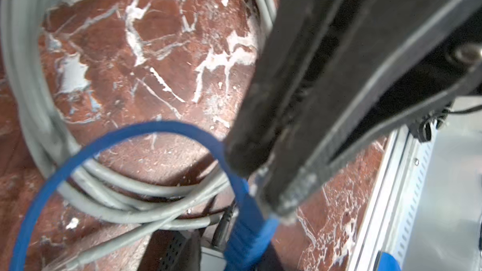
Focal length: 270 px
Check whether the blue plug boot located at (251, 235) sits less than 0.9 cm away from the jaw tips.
no
